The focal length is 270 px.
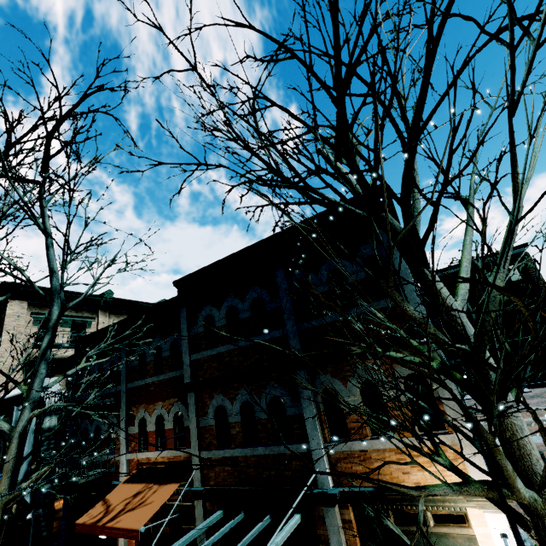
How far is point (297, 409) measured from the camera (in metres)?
6.96

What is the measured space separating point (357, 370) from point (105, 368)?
11.5 m

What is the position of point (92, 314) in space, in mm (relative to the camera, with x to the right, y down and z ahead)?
(-13332, 3057, 20172)

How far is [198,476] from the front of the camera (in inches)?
310

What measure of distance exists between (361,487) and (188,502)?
20.2ft

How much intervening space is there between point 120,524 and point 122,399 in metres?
4.56

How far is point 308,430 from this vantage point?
6477 millimetres

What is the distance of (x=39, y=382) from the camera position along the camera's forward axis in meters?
6.94

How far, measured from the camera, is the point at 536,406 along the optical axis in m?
22.3

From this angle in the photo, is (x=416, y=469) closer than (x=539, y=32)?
No

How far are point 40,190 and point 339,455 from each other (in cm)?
1117

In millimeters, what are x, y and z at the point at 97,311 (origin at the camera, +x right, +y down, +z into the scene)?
(-13165, 2915, 20500)

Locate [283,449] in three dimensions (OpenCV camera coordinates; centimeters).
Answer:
(27, 442, 686)

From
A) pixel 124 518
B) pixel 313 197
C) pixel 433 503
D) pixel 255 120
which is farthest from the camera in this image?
pixel 124 518

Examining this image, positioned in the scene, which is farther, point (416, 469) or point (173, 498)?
point (173, 498)

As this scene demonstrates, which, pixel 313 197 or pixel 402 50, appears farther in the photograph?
pixel 402 50

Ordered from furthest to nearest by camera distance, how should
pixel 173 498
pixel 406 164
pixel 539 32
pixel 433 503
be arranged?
pixel 173 498
pixel 433 503
pixel 406 164
pixel 539 32

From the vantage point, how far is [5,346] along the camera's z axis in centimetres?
1537

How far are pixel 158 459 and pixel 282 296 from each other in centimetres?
754

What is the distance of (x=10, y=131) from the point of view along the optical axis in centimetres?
788

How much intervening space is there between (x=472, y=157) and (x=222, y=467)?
901cm

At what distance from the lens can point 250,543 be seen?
6953mm

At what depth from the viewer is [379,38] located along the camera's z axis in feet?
6.99
